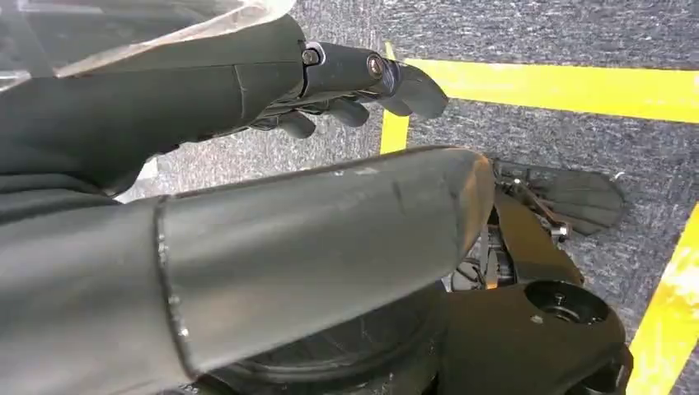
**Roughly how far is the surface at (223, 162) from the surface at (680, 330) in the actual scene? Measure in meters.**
1.087 m

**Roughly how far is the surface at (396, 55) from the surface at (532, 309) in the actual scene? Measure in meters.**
0.552 m

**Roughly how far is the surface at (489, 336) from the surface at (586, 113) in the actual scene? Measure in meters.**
0.439 m

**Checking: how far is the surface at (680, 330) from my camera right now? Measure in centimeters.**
I'd say 46.9 cm.

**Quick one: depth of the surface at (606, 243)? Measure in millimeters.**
The surface at (606, 243) sits about 498 mm away.

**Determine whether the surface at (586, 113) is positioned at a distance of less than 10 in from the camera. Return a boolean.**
false

